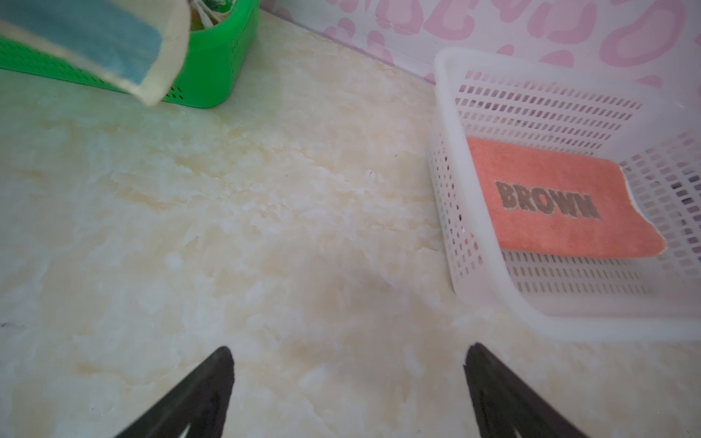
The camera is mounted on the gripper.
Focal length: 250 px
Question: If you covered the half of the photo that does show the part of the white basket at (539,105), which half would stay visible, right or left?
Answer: left

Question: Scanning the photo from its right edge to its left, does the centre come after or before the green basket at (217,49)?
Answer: before

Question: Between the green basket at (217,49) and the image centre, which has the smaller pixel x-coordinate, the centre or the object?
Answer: the object

